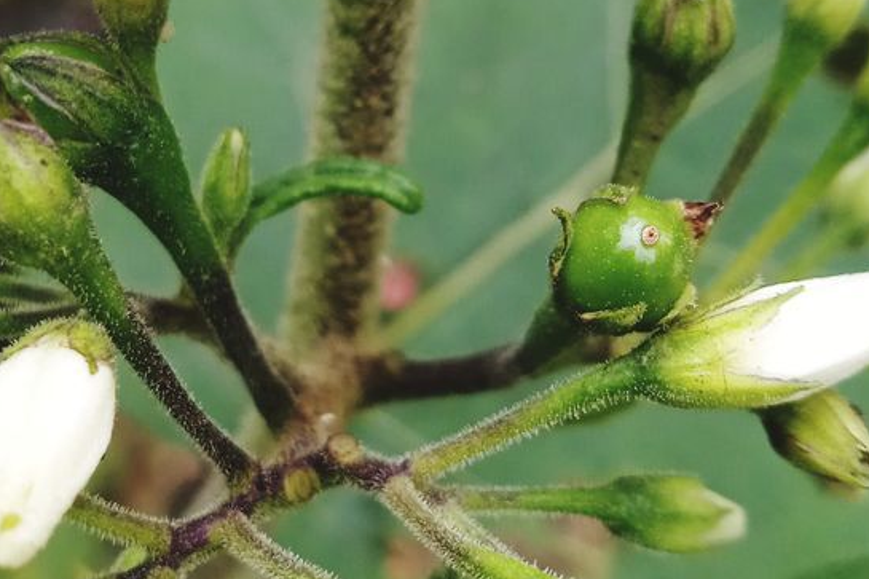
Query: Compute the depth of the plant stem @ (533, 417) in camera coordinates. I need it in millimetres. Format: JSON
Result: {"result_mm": 114}
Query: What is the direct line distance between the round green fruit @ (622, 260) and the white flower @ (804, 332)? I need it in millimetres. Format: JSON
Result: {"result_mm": 8}
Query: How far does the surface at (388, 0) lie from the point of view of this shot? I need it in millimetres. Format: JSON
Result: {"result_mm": 123}
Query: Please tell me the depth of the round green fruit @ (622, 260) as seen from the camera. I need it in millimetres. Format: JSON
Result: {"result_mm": 109}
